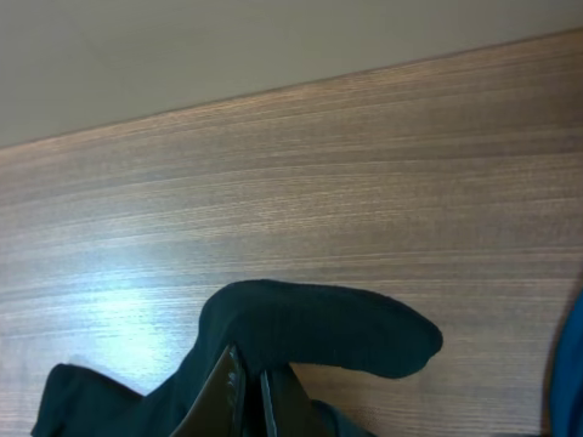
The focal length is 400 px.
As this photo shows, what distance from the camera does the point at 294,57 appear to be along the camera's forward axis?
428 millimetres

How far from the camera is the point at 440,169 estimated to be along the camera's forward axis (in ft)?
1.344

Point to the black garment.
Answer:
(324, 322)

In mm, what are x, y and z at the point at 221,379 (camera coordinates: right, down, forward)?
(-13, 29, 71)

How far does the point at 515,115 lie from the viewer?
410mm

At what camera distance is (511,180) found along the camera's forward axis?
0.392 meters

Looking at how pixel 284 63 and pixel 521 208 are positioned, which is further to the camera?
pixel 284 63

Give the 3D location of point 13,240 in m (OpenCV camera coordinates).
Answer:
(-0.378, 0.031, 0.504)

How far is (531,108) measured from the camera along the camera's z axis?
40.9cm

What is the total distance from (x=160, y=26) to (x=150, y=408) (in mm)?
375

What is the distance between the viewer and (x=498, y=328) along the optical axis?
357 mm

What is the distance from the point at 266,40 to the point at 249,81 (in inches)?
2.83

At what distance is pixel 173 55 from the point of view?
0.405 metres

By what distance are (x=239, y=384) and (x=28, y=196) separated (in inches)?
22.82

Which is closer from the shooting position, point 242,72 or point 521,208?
point 521,208

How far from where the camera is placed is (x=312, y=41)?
15.98 inches

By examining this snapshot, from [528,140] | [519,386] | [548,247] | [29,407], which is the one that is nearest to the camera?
[519,386]

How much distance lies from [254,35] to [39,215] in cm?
37.2
